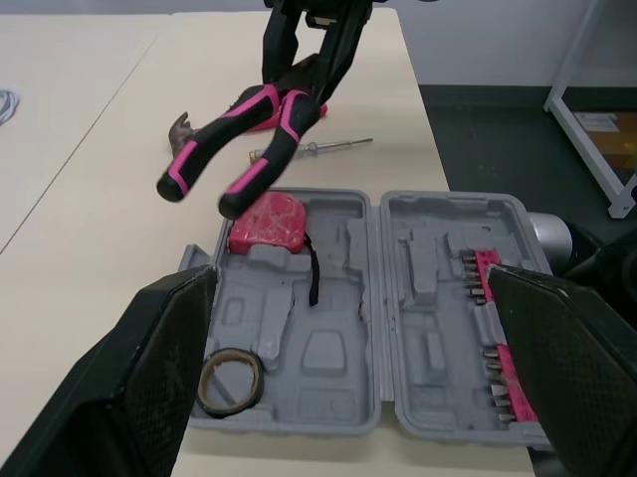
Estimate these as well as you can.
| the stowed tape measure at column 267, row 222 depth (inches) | 12.1 |
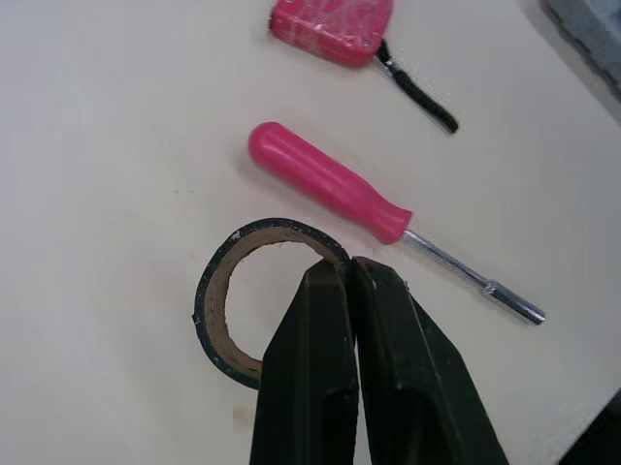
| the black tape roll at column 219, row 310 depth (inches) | 3.7 |
